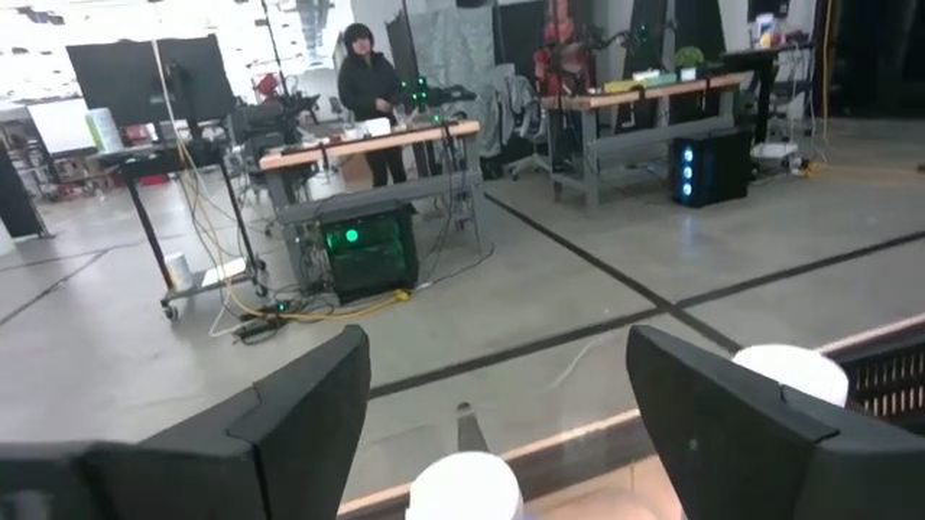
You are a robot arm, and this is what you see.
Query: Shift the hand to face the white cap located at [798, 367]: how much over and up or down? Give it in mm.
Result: Right by 83 millimeters / down by 16 millimeters
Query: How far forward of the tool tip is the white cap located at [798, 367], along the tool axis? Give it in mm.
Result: Approx. 16 millimeters
